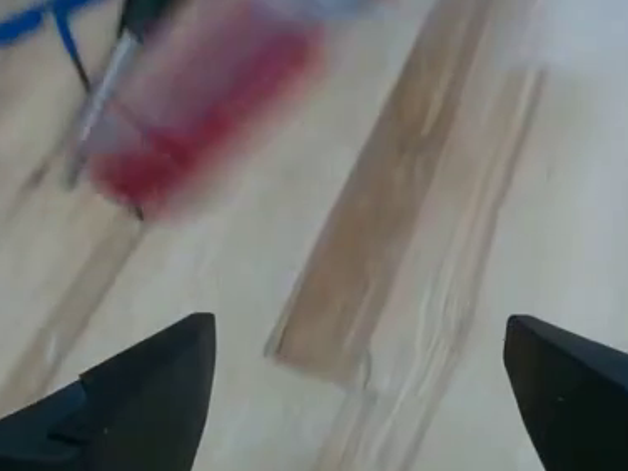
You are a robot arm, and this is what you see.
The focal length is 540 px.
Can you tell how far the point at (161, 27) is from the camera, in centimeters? The point at (161, 27) sits about 28.5 centimeters away.
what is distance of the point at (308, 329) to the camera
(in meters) Maybe 0.192 meters.
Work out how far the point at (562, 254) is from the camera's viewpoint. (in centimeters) 18.9 centimeters.
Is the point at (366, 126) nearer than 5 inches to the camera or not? no
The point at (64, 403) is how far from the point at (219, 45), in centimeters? Looks like 23.4 centimeters.
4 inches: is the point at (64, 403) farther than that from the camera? no
